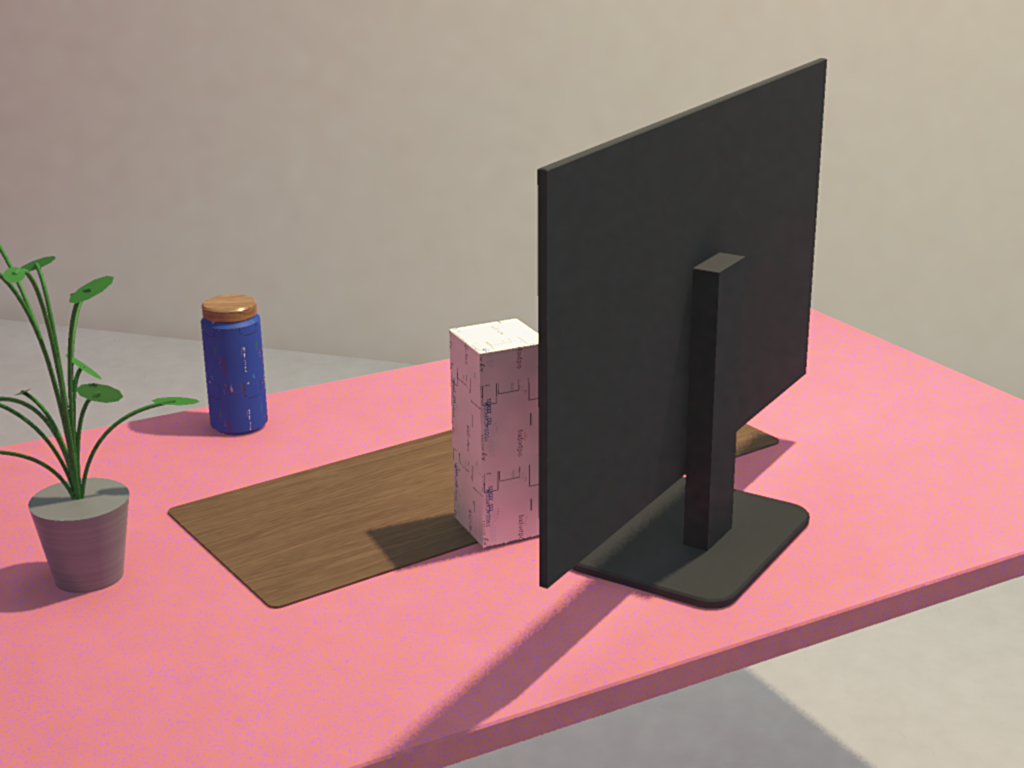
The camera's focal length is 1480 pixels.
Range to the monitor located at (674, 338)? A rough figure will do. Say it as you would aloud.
one hundred twenty-eight centimetres
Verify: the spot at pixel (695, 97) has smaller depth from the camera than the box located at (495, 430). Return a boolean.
false
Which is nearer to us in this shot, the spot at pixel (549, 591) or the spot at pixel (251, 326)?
the spot at pixel (549, 591)
